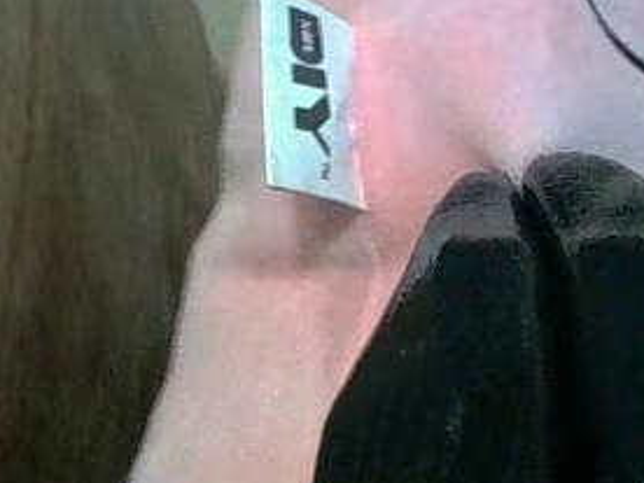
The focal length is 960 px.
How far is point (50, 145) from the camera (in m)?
0.208
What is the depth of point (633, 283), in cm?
7.2
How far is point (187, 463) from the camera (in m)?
0.133
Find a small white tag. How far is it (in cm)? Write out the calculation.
Position in the image: (302, 38)
Opposite edges: (265, 99), (351, 94)
Size in pixels = sqrt((351 - 265)**2 + (99 - 94)**2) = 86 px
Real size ~ 1.2 cm
Depth = focal length * real size / size in pixels = 960 * 1.2 / 86 = 13.4 cm
